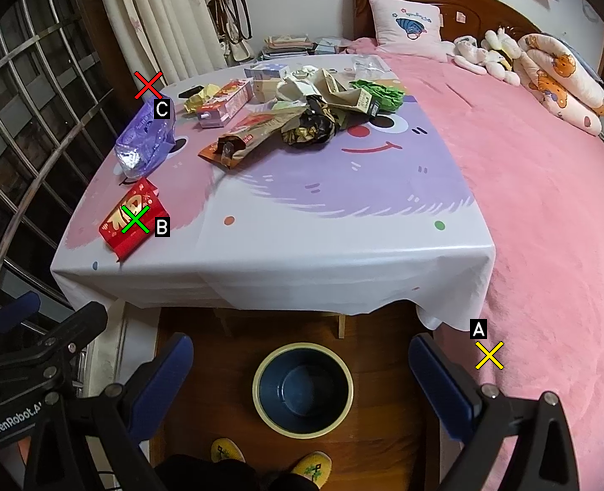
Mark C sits 0.635 m from the camera.
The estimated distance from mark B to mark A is 0.560 m.
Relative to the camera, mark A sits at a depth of 0.307 m.
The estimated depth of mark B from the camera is 0.276 m.
